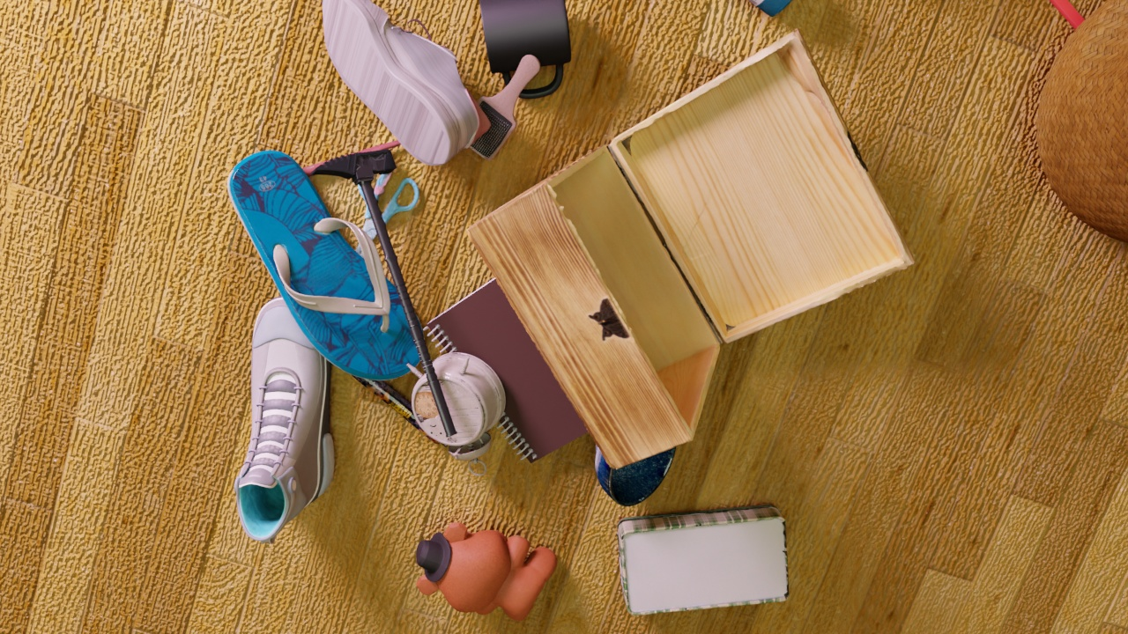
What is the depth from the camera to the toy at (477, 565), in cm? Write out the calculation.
Edges: (417, 546), (553, 573)
Actual span parallel to the image plane ~ 16.6 cm
Span in the image = sqrt((553 - 417)**2 + (573 - 546)**2) = 139 px
Focal length ~ 810 px
Depth = focal length * actual span / span in the image = 810 * 16.6 / 139 = 96.7 cm
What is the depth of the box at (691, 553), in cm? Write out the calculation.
Edges: (620, 567), (786, 552)
Actual span parallel to the image plane ~ 20.6 cm
Span in the image = sqrt((786 - 620)**2 + (567 - 552)**2) = 167 px
Depth = focal length * actual span / span in the image = 810 * 20.6 / 167 = 99.9 cm
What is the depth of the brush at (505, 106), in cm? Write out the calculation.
Edges: (526, 55), (482, 158)
Actual span parallel to the image plane ~ 12.1 cm
Span in the image = sqrt((526 - 482)**2 + (158 - 55)**2) = 112 px
Depth = focal length * actual span / span in the image = 810 * 12.1 / 112 = 87.5 cm
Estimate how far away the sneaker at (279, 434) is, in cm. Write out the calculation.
Edges: (280, 297), (252, 539)
Actual span parallel to the image plane ~ 26.8 cm
Span in the image = sqrt((280 - 252)**2 + (539 - 297)**2) = 244 px
Depth = focal length * actual span / span in the image = 810 * 26.8 / 244 = 89.0 cm
